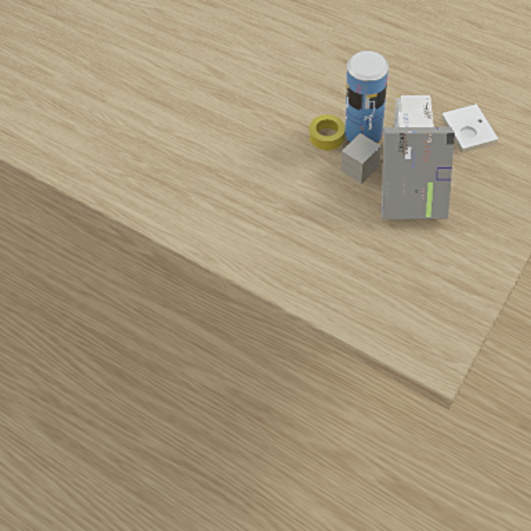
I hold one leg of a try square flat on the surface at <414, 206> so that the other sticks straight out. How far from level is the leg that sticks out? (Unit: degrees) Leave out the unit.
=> 31
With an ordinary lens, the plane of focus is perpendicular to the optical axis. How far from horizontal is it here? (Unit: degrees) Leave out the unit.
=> 32
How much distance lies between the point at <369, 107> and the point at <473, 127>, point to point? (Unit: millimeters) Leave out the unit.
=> 170
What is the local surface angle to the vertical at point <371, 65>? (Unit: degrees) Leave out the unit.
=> 90
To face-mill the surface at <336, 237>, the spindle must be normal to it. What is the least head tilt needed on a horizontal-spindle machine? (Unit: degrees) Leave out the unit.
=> 90
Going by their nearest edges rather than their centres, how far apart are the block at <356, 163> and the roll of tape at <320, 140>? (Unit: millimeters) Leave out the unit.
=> 30
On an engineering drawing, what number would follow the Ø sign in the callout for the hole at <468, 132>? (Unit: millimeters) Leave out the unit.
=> 23
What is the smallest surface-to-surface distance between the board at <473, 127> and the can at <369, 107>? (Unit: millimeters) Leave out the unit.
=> 91
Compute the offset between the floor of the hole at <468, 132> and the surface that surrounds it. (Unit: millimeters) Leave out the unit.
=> 6
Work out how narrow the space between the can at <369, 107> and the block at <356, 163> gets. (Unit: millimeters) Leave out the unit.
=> 9
